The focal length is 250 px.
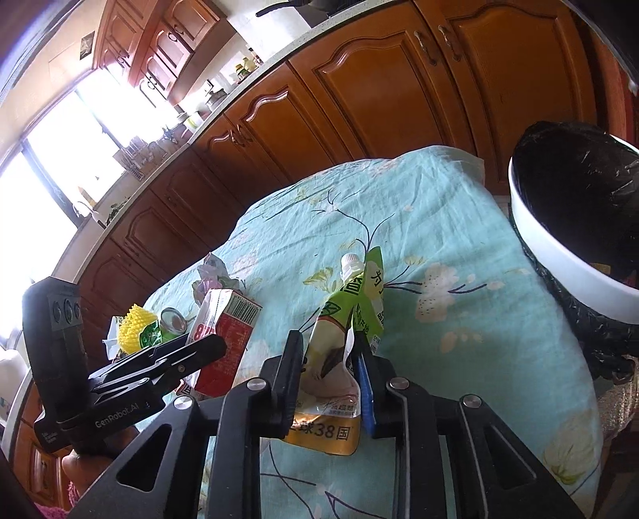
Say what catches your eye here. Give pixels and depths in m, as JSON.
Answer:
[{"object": "green spouted drink pouch", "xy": [343, 331], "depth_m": 0.117}]

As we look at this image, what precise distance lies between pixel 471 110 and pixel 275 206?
2.047 ft

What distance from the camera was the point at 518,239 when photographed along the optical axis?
5.46 inches

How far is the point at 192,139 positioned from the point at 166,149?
1.464ft

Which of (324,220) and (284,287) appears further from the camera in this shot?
(324,220)

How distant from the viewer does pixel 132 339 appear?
33.9cm

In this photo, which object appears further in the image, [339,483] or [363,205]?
[363,205]

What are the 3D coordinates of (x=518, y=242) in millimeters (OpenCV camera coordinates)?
(140, -23, 137)

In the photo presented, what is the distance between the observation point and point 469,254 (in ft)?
0.51

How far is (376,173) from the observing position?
0.30 m

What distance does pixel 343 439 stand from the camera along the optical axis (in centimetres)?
8.3

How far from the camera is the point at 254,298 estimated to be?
27.4cm

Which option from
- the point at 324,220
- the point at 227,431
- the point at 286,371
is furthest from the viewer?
the point at 324,220

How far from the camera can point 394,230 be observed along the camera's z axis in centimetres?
21.8

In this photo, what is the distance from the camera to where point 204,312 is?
191 millimetres

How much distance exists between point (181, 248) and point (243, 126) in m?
0.76

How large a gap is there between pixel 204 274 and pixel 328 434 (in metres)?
0.23

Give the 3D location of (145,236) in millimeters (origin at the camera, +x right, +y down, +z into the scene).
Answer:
(-983, -210, 1078)
